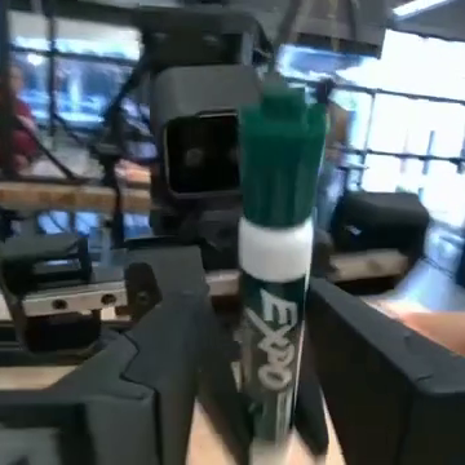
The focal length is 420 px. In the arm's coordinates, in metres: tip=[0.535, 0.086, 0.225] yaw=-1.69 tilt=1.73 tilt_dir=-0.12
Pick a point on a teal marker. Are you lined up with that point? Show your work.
Teal marker: at (283, 124)
Going straight down, the gripper lands at: (256, 350)
Error right in the picture ≈ -0.001 m
Error up in the picture ≈ -0.023 m (measured in the arm's xy plane; from this camera angle, the point appears above the landing spot)
Picture right, in the arm's axes = (cos(yaw), sin(yaw)) = (cos(-1.69), sin(-1.69)) = (-0.119, -0.993)
Picture up, in the arm's axes = (-sin(yaw), cos(yaw)) = (0.993, -0.119)
Move = error right * picture right + error up * picture up = -0.001 * (-0.119, -0.993) + (-0.023) * (0.993, -0.119) = (-0.023, 0.004) m
Target = tip + move = (0.535, 0.086) + (-0.023, 0.004) = (0.512, 0.090) m
Distance to move = sqrt((-0.023)^2 + 0.004^2) = 0.023 m
Lined up (within 0.02 m)? 0.023 >= 0.02, so no
